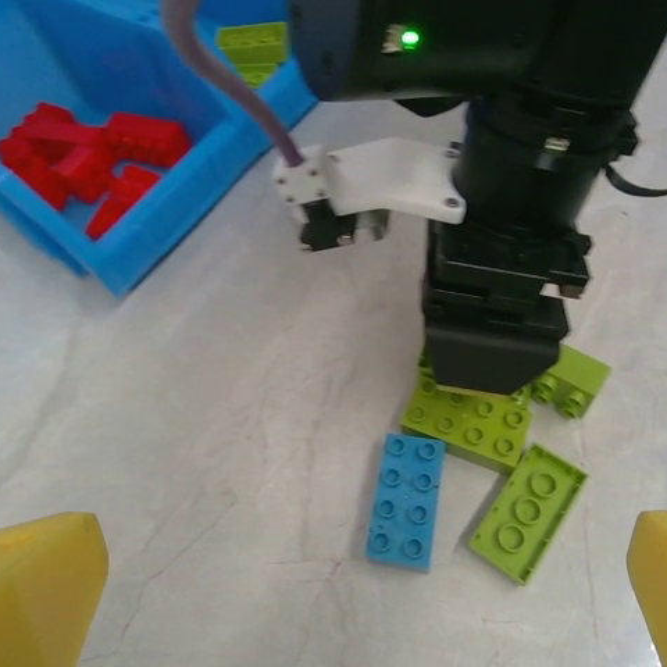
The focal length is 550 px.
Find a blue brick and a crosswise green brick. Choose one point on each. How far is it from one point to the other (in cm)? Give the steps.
Blue brick: at (405, 506), depth: about 27.1 cm
Crosswise green brick: at (482, 430), depth: about 28.2 cm
Offset across the image: about 5.5 cm
Depth offset = 28.2 - 27.1 = 1.1 cm
Distance = sqrt(offset across the image^2 + depth offset^2) = sqrt(5.5^2 + 1.1^2) = 5.6 cm
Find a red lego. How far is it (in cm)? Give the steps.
Pixel: (157, 142)
Edge pixels: (144, 162), (151, 118)
Apparent size = sqrt((151 - 144)^2 + (162 - 118)^2) = 45 px
True size: about 3.4 cm
Depth = focal length * true size / apparent size = 550 * 3.4 / 45 = 41.6 cm
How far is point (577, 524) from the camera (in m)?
0.274
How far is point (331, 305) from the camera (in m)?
0.358
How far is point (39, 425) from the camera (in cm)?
34.1
